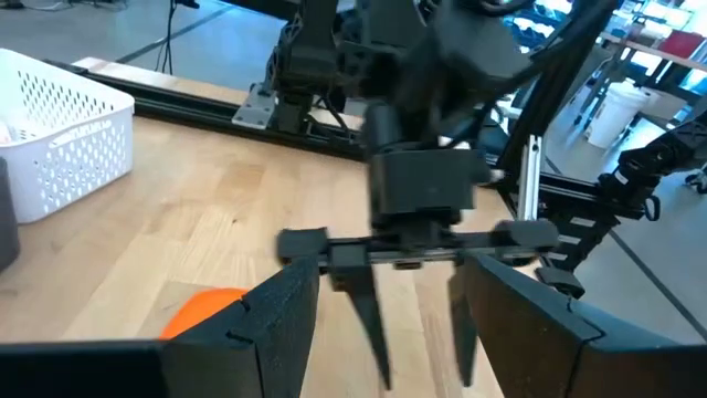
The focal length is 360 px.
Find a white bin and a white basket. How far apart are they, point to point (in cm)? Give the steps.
White bin: at (626, 100), depth: about 339.5 cm
White basket: at (67, 150), depth: about 31.5 cm
Gap across the image: about 300.1 cm
Depth gap = 339.5 - 31.5 = 308.0 cm
Total distance = sqrt(gap across the image^2 + depth gap^2) = sqrt(300.1^2 + 308.0^2) = 430.0 cm
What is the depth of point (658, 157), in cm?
56.4
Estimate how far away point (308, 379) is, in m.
0.27
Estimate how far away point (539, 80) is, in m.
0.50
